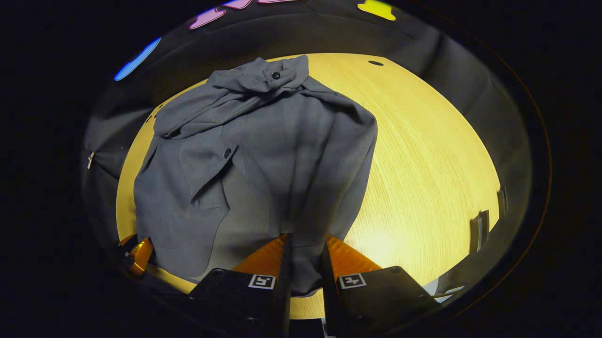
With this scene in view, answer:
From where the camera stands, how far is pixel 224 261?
4.79 inches

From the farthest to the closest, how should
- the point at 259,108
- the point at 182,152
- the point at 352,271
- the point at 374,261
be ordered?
1. the point at 259,108
2. the point at 182,152
3. the point at 374,261
4. the point at 352,271

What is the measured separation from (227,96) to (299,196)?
0.240 meters

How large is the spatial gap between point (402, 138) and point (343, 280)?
217 mm

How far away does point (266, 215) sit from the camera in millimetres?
147

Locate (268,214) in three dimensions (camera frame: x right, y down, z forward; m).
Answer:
(-0.035, 0.049, 0.148)

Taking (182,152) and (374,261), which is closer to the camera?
(374,261)

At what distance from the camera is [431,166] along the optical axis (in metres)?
0.158

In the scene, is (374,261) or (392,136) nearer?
(374,261)

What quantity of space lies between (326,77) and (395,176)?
29.0 centimetres

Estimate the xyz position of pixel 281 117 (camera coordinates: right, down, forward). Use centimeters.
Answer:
(-3.2, -9.7, 21.5)

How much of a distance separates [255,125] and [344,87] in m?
0.203

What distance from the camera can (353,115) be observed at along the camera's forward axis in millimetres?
189

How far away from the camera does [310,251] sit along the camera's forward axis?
0.123 metres

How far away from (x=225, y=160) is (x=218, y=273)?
14.6cm

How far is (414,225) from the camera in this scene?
0.426ft

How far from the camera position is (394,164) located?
16.8 centimetres

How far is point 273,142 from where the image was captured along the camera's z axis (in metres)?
0.195

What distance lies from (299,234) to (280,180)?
69 mm

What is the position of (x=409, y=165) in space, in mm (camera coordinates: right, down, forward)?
(143, -12, 165)

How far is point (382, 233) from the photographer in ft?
0.439

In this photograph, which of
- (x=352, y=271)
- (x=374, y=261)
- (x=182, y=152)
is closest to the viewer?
(x=352, y=271)

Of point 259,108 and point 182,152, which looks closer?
point 182,152
